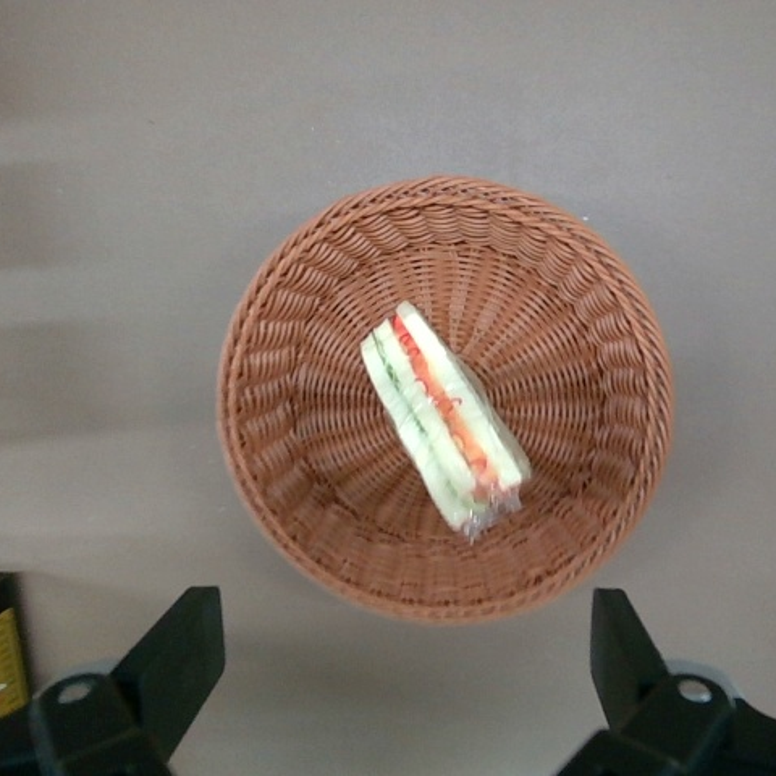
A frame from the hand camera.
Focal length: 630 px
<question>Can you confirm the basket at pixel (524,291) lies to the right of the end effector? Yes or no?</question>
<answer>Yes</answer>
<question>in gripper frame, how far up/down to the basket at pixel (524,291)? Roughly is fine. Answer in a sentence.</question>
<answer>You'd move 78 mm up.</answer>
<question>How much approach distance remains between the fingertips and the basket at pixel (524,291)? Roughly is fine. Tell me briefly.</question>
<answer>280 mm.</answer>
